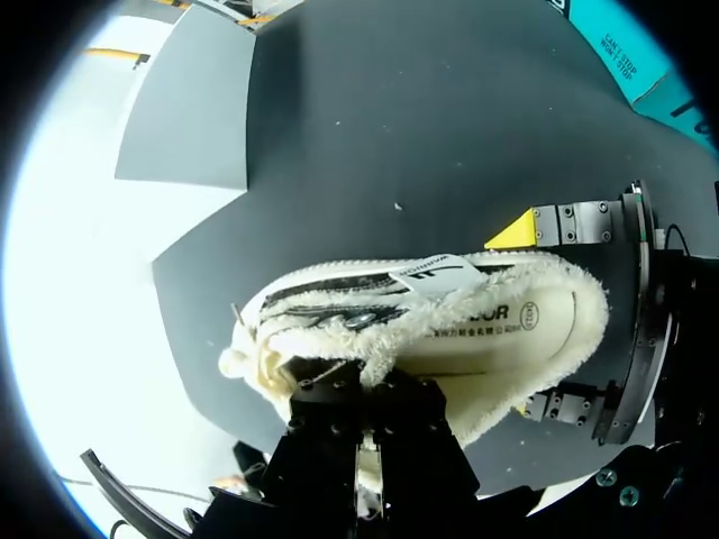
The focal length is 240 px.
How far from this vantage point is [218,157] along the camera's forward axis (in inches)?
6.74

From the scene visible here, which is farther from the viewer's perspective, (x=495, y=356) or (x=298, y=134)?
(x=298, y=134)

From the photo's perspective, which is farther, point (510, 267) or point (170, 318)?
point (170, 318)

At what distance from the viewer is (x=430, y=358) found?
0.421ft

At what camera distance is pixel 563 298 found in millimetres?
97

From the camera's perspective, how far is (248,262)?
0.215 metres

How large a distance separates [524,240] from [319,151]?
16.1 cm

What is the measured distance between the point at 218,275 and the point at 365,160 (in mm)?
206

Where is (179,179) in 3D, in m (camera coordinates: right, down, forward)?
(-0.154, -0.080, 0.137)

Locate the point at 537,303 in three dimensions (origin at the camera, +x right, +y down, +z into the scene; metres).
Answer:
(0.096, 0.016, 0.107)

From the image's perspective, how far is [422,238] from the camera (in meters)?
0.153

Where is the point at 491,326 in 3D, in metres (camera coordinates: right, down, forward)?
(0.072, 0.029, 0.121)

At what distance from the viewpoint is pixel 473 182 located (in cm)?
13.5

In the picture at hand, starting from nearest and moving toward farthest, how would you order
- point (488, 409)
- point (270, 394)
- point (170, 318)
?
point (488, 409)
point (270, 394)
point (170, 318)

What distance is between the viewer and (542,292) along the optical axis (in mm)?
104

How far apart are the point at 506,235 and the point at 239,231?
0.755 feet

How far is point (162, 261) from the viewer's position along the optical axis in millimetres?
307

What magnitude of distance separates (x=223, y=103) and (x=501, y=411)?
0.341 m

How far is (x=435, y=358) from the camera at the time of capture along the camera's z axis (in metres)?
0.128

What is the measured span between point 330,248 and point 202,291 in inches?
8.14

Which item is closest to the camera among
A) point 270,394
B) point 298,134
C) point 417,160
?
point 270,394

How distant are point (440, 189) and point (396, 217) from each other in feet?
0.119

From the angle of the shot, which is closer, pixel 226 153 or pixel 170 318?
pixel 226 153
